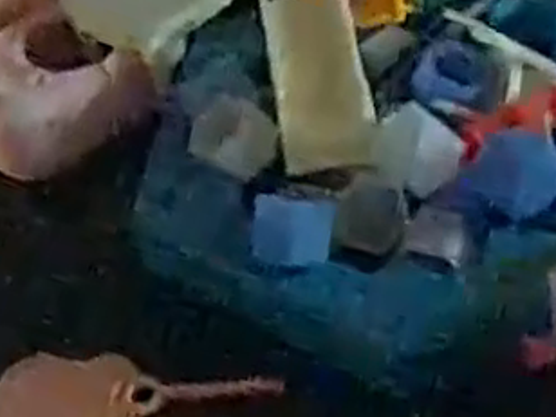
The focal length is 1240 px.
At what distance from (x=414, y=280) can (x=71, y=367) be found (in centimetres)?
11.3

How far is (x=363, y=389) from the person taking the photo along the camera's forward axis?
0.395 m

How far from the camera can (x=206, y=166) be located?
1.444ft

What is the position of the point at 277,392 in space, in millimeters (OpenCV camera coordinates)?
(0, 58, 399)

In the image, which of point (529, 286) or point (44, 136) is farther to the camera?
point (44, 136)

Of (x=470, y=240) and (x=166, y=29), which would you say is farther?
(x=166, y=29)

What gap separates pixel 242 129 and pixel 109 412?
0.108 metres

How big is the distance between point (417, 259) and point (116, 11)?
0.547 feet

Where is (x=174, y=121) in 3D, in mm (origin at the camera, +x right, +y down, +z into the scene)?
(-37, -32, 457)

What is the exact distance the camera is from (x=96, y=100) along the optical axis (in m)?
0.474

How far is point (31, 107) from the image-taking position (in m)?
0.471

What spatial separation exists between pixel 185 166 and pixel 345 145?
0.058 m

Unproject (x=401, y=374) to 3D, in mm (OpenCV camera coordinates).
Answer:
(39, 53, 395)

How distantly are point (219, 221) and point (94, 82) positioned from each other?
8.7 cm

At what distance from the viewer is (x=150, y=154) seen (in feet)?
1.489

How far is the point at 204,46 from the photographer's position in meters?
0.493

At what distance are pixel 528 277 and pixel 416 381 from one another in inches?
1.99

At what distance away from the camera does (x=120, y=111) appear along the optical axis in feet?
1.546

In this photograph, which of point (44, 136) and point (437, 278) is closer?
point (437, 278)

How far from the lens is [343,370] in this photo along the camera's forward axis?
39.8 centimetres

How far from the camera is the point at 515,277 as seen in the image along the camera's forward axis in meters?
0.403
